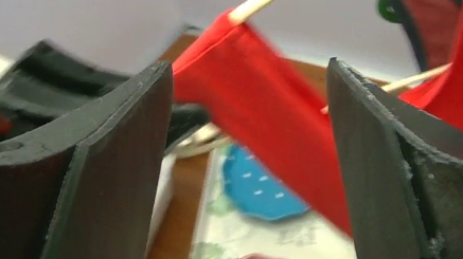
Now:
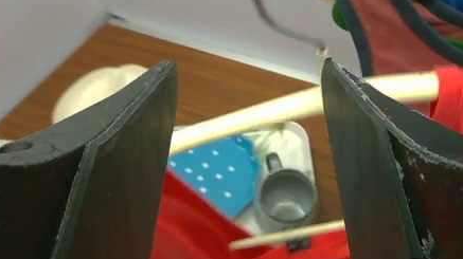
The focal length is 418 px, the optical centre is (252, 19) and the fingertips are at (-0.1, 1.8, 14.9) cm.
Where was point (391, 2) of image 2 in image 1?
out of view
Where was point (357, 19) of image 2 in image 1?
[404, 8]
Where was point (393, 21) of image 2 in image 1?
[443, 5]
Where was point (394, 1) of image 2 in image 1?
out of view
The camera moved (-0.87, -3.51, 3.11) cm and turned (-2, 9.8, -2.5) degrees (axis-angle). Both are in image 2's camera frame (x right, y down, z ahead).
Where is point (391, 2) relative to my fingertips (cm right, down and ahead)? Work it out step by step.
Match in image 1: out of view, so can't triangulate
Depth ≈ 37.3 cm
Right of the camera = (x − centre x) × depth / focal length = (391 − 252) × 37.3 / 418 = 12.4 cm
Down from the camera = (y − centre y) × depth / focal length = (2 − 19) × 37.3 / 418 = -1.5 cm
Offset = (right, down, depth) − fingertips = (12.4, -1.5, 37.3) − (-0.1, 1.8, 14.9) = (12.5, -3.3, 22.4) cm
Between the fingers? no
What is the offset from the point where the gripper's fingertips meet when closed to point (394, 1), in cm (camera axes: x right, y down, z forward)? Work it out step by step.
Match in image 1: out of view, so can't triangulate
Depth ≈ 36.9 cm
Right of the camera = (x − centre x) × depth / focal length = (394 − 252) × 36.9 / 418 = 12.5 cm
Down from the camera = (y − centre y) × depth / focal length = (1 − 19) × 36.9 / 418 = -1.6 cm
Offset = (right, down, depth) − fingertips = (12.5, -1.6, 36.9) − (-0.1, 1.8, 14.9) = (12.6, -3.4, 22.0) cm
Between the fingers? no
